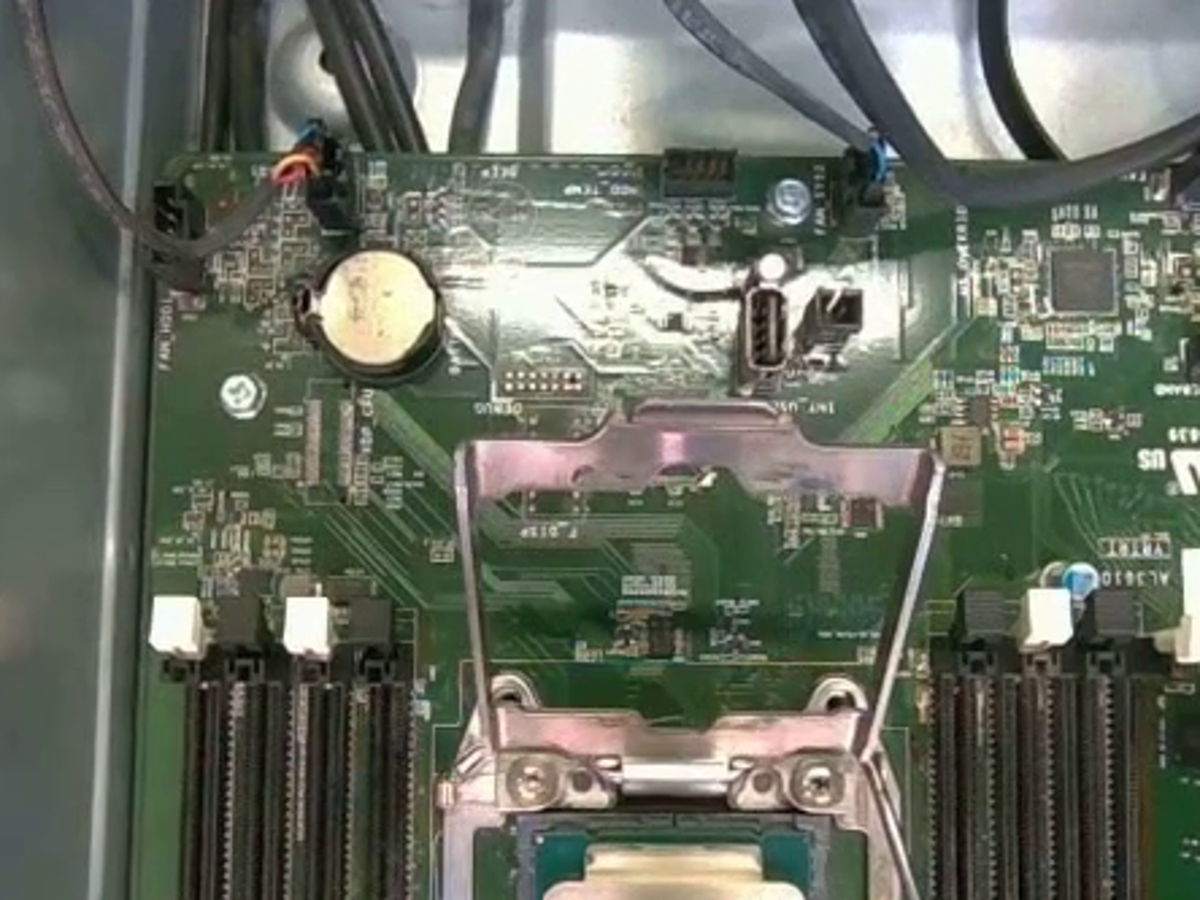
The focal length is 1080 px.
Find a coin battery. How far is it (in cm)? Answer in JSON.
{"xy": [374, 312], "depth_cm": 17.9}
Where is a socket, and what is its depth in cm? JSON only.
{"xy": [671, 777], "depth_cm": 17.4}
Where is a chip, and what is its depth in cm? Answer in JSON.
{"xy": [671, 887], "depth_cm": 17.0}
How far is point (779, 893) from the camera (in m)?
0.170
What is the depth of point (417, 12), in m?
0.208
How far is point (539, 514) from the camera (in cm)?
18.3
